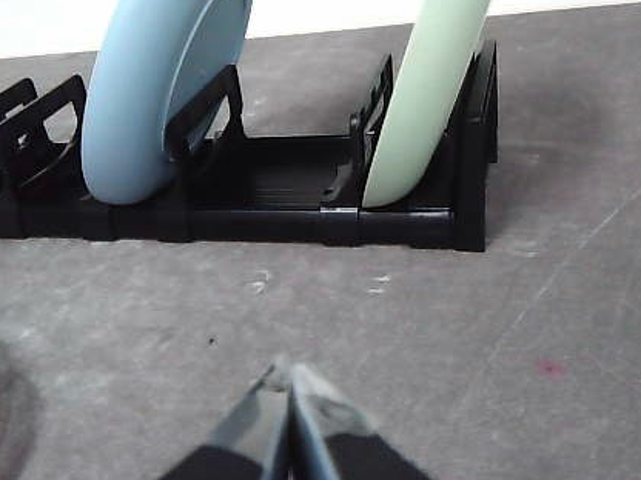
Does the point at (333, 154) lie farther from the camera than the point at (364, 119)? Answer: yes
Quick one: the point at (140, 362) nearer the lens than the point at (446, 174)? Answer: yes
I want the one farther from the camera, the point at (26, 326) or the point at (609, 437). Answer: The point at (26, 326) is the more distant one.
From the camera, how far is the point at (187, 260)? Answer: Around 411 mm.
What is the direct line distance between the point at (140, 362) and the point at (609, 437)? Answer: Around 209 mm.
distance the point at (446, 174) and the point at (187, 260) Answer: Around 159 mm, point to point.
